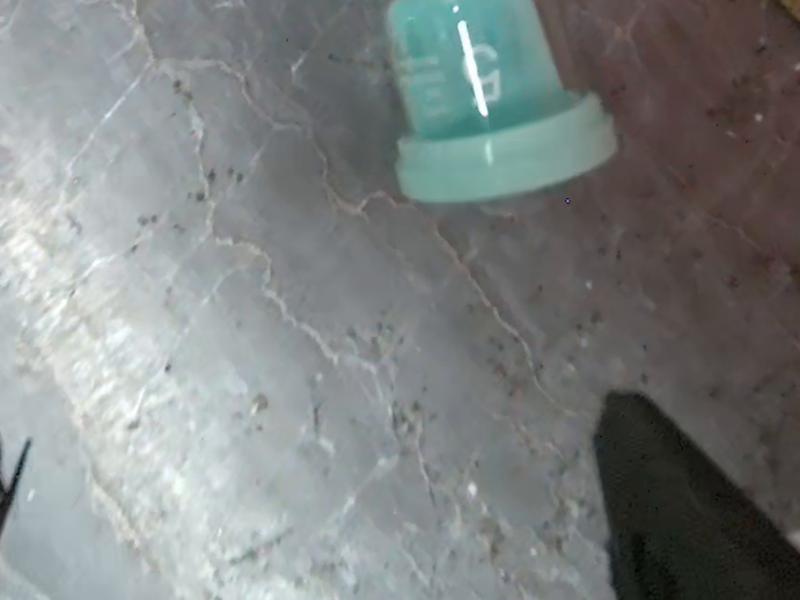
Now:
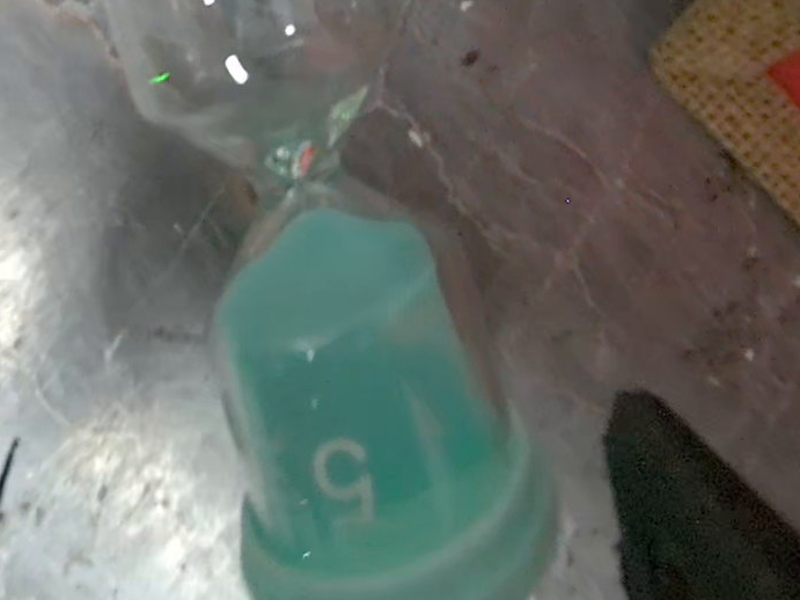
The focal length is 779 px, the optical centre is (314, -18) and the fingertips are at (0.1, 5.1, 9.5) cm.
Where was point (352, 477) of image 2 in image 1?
[487, 71]
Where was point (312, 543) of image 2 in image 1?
[454, 120]
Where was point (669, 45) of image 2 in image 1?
out of view
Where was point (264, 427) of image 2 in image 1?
[424, 56]
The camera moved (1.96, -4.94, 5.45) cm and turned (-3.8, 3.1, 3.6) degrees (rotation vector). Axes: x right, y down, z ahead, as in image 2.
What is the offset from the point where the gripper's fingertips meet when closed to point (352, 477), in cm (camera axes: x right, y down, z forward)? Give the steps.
In image 1: (487, 71)
Lens distortion: small
Corrected for the turn = (487, 71) rotated by (3.8, -3.1, -3.6) degrees = (446, 9)
Disparity in y = 9 - 477 = -468 px
Pixels from centre = 9 - (-18) = 27 px
Depth = (focal length * move down - pixels from centre * move ahead) / disparity = (779 * (-4.94) - 27 * 5.45) / (-468) = (-3848.26 - 147.15) / (-468) = -3995.41 / (-468) = 8.5 cm
Right of the camera ~ 0.4 cm
Down from the camera ~ 5.1 cm
From the fingertips = (right, down, depth) - fingertips = (0.4, 5.1, 8.5) - (0.1, 5.1, 9.5) = (0.3, 0.0, -1.0) cm
Would closing now pinch that exact spot? yes
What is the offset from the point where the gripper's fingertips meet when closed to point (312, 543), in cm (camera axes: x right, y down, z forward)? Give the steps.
In image 1: (454, 120)
Lens distortion: small
Corrected for the turn = (454, 120) rotated by (3.8, -3.1, -3.6) degrees = (416, 59)
Disparity in y = 59 - 543 = -484 px
Pixels from centre = 59 - (-18) = 77 px
Depth = (focal length * move down - pixels from centre * move ahead) / disparity = (779 * (-4.94) - 77 * 5.45) / (-484) = (-3848.26 - 419.65) / (-484) = -4267.91 / (-484) = 8.8 cm
Right of the camera ~ 0.0 cm
Down from the camera ~ 5.9 cm
From the fingertips = (right, down, depth) - fingertips = (0.0, 5.9, 8.8) - (0.1, 5.1, 9.5) = (-0.1, 0.8, -0.7) cm
Would closing now pinch that exact spot? yes
